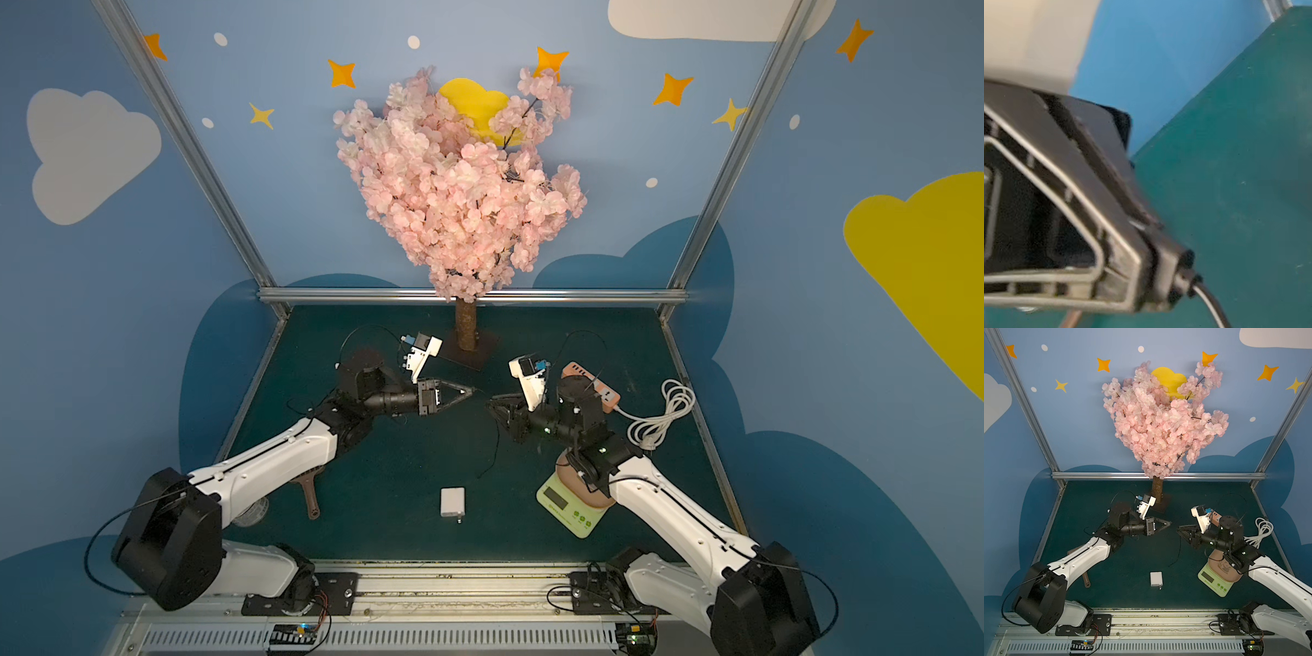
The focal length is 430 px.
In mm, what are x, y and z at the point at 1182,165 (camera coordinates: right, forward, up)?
(57, 656, -2)

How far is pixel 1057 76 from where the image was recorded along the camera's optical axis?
0.498ft

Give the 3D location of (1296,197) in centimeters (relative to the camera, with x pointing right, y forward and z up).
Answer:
(17.0, 46.2, -3.4)

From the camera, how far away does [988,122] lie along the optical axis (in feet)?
0.458

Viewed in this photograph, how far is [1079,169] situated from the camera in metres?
0.131

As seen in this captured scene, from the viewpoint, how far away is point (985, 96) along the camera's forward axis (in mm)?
136

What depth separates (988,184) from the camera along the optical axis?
14.1 cm

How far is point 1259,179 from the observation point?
0.523m

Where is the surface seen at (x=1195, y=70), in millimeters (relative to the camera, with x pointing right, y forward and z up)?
(94, 796, 157)

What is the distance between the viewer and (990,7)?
0.457ft

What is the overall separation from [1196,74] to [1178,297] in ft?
2.329

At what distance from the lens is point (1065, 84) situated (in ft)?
0.504

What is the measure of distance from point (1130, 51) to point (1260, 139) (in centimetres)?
28.4

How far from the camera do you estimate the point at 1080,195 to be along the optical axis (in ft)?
0.407

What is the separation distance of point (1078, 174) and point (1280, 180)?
1.344ft
